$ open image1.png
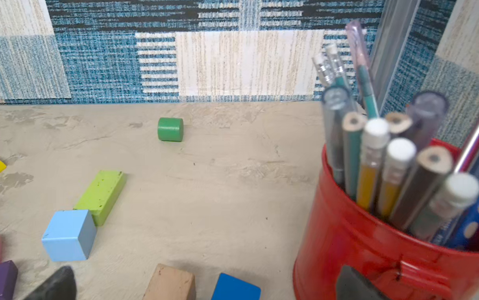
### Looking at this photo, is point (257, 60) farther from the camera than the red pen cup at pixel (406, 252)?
Yes.

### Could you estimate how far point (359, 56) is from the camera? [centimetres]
Approximately 18.1 cm.

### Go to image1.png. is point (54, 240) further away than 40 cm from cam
No.

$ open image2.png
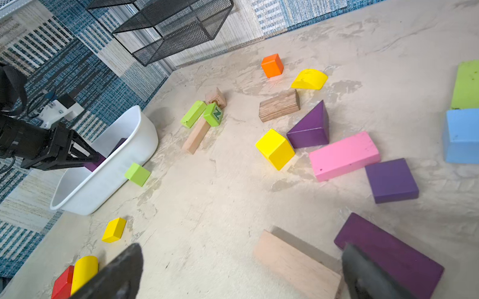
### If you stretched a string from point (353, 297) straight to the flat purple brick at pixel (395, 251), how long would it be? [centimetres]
Approximately 8.5 cm.

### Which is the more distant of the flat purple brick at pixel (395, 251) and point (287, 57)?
Point (287, 57).

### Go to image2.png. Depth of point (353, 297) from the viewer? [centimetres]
Approximately 8.6 cm.

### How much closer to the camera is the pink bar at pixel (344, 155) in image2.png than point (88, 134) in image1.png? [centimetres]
17.0 cm.

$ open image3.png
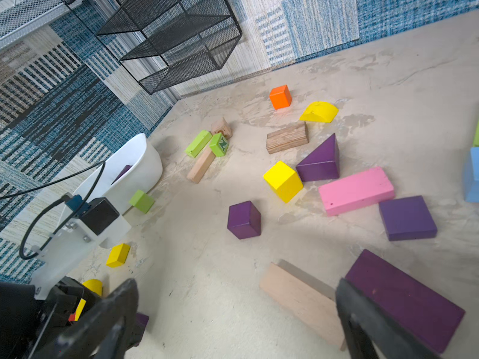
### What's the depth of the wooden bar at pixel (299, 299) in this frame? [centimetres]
Approximately 16.9 cm.

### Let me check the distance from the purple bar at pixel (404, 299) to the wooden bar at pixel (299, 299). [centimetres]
Approximately 7.1 cm.

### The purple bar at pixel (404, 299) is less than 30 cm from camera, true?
Yes.

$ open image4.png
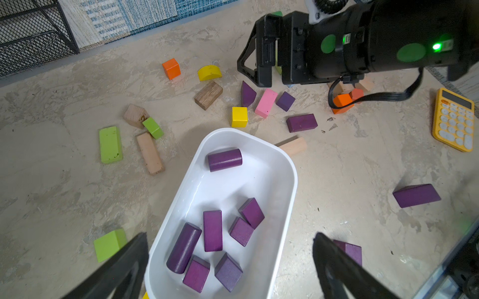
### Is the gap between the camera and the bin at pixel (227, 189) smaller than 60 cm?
Yes.

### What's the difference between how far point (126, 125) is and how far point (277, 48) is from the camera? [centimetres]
Approximately 13.6 cm.

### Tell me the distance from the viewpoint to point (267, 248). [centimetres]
Approximately 26.4 cm.

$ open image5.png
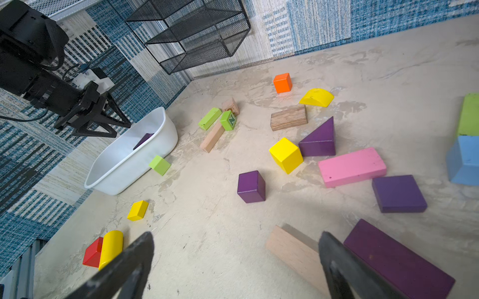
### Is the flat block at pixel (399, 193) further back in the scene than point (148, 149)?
No.

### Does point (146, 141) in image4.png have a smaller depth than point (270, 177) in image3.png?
No.

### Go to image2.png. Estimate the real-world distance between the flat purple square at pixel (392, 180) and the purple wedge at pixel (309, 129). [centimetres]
Approximately 8.7 cm.

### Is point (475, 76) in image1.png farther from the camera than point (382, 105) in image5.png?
Yes.

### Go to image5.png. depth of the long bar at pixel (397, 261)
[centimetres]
Approximately 13.1 cm.

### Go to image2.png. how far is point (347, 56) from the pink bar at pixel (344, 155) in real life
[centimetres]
Approximately 17.7 cm.

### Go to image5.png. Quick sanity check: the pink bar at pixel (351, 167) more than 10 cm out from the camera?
Yes.

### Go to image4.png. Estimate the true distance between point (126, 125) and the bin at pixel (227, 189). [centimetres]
Approximately 22.9 cm.

